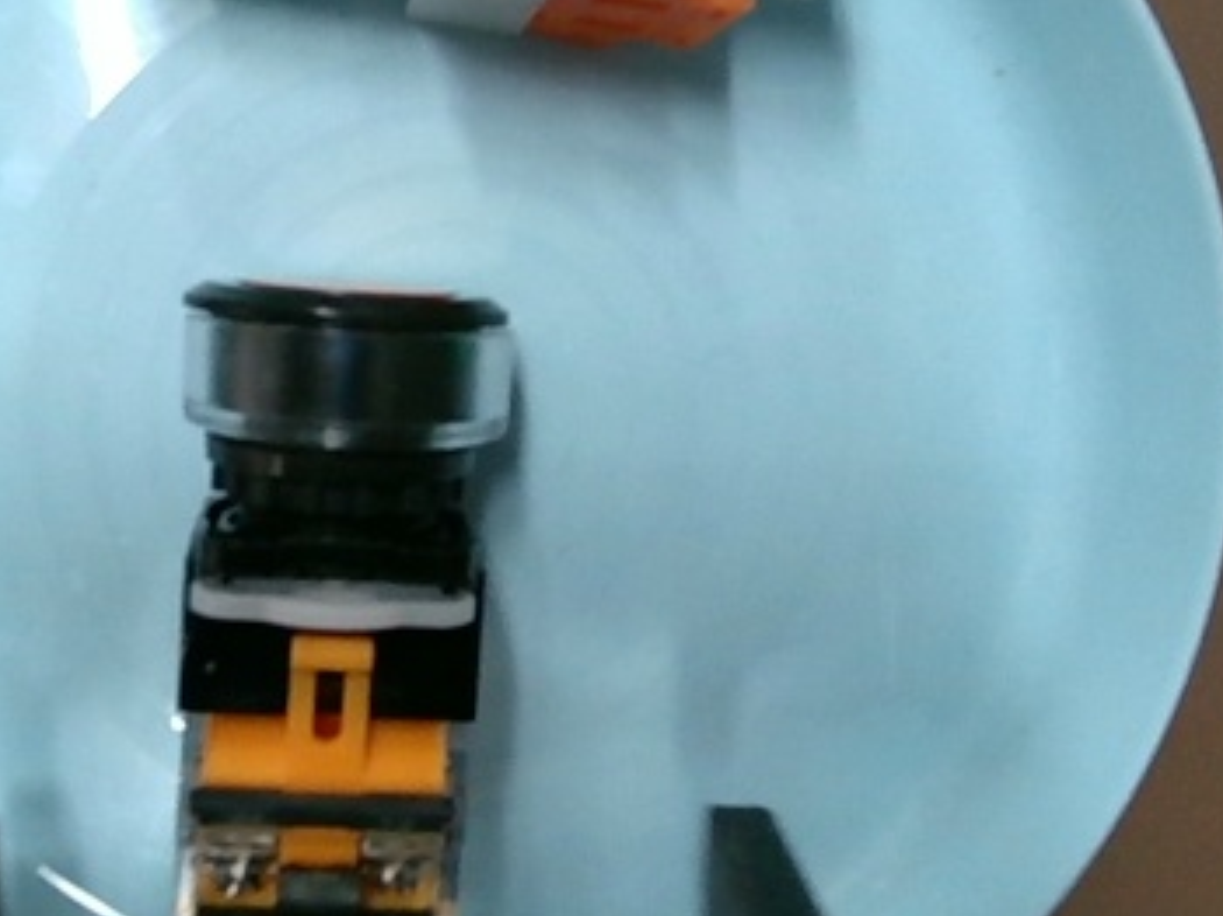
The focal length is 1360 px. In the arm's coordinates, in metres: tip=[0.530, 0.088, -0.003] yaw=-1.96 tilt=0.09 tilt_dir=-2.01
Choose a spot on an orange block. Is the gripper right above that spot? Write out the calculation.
Orange block: at (333, 662)
Spot straight below the gripper: (359, 855)
Offset right in the image ≈ -0.002 m
Offset up in the image ≈ 0.035 m
Image right, in the arm's axes = (cos(yaw), sin(yaw)) = (cos(-1.96), sin(-1.96)) = (-0.379, -0.925)
Image up, in the arm's axes = (-sin(yaw), cos(yaw)) = (0.925, -0.379)
Move = offset right × image right + offset up × image up = -0.002 × (-0.379, -0.925) + 0.035 × (0.925, -0.379) = (0.033, -0.011) m
New position = tip + move = (0.530, 0.088) + (0.033, -0.011) = (0.563, 0.077) m
Length of the move = √(0.033² + (-0.011)²) = 0.035 m
Lined up (within 0.02 m)? 0.035 ≥ 0.02, so no
